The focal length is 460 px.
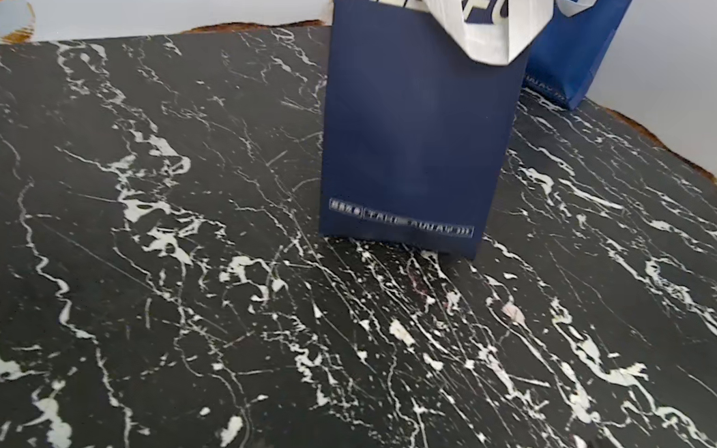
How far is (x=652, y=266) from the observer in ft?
1.30

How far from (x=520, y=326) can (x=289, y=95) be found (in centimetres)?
31.0

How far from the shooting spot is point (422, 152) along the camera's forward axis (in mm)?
299

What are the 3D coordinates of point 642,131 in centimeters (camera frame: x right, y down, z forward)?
(43.7, -13.4, 63.6)

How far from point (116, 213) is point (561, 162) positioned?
1.399 feet

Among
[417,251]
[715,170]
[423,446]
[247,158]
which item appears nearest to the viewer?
[423,446]

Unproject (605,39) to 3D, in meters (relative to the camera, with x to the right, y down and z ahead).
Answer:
(0.316, -0.222, 0.534)

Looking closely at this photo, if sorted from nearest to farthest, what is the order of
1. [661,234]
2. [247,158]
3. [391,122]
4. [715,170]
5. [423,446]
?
[423,446] < [391,122] < [247,158] < [661,234] < [715,170]

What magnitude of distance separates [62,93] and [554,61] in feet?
1.75

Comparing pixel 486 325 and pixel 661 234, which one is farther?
pixel 661 234

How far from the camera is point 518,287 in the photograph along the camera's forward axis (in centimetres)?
35.1

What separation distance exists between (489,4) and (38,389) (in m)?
0.29

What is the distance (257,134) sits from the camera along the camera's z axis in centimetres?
42.7

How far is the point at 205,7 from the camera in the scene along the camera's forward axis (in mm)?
554

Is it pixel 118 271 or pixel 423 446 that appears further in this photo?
pixel 118 271

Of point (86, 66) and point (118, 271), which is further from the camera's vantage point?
point (86, 66)

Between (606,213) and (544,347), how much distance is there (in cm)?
20.2

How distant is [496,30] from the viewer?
246 mm

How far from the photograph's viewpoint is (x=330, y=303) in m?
0.32

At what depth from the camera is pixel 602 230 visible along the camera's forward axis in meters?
0.42

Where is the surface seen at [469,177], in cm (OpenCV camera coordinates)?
(7.8, -3.0, 30.7)

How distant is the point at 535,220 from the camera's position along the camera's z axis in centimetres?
41.3

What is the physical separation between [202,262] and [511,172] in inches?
12.07
